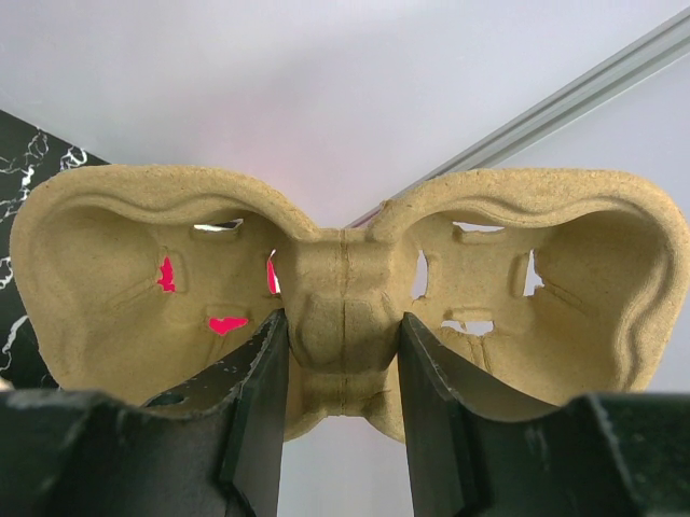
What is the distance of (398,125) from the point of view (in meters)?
0.581

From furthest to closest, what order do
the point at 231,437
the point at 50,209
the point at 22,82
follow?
the point at 22,82 → the point at 50,209 → the point at 231,437

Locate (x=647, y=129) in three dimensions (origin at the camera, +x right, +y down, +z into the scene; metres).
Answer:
(0.337, -0.151, 0.471)

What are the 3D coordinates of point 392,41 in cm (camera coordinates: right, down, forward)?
(5.0, -25.5, 48.2)

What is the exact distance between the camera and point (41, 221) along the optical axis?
0.121m

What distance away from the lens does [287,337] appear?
0.123m

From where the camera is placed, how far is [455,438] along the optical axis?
0.061 meters

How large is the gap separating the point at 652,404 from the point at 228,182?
4.14 inches

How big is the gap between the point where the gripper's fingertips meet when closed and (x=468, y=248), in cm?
5.5

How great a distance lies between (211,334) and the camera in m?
0.178

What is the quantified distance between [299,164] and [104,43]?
11.20 inches

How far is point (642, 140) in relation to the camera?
0.473m

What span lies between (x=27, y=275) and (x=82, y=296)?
1.7cm

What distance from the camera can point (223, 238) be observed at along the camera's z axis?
0.160 meters

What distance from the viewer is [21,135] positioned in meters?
0.579

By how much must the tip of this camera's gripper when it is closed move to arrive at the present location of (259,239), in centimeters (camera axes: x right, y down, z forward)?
(-3.2, -2.8, 1.0)

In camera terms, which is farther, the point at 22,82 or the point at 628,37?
the point at 22,82

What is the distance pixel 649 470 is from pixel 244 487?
61 millimetres

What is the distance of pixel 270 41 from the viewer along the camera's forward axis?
0.485 metres

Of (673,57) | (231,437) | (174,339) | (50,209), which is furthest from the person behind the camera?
(673,57)

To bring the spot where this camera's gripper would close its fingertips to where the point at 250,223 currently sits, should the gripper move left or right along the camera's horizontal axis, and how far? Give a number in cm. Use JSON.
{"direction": "left", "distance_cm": 3.5}

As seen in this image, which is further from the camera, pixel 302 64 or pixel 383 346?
pixel 302 64

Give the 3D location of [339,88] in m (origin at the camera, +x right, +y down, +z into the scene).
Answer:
(-0.013, -0.222, 0.536)

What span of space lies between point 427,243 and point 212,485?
118 millimetres

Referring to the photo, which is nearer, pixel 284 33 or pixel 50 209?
pixel 50 209

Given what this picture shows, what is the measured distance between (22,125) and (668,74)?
2.712 ft

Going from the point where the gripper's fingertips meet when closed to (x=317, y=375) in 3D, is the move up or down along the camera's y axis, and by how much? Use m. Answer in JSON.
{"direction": "down", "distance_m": 0.019}
